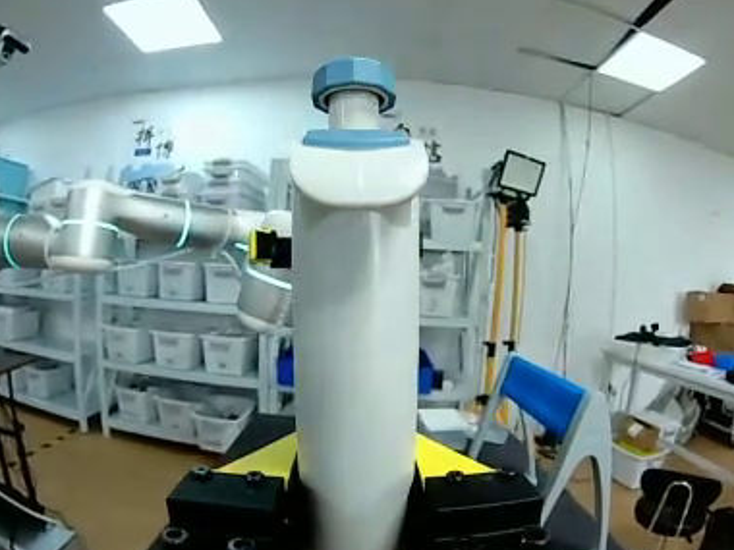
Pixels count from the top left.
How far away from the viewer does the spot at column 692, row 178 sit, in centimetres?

It's roughly 277.4 centimetres from the lens.

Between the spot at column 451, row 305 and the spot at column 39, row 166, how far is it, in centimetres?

My estimate is 368.4 centimetres.

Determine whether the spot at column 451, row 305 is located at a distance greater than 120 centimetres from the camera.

Yes.

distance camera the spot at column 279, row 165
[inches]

I'd say 87.5 inches.

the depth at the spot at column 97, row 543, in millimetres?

About 1135 millimetres from the camera.

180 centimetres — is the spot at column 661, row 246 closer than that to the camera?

No.

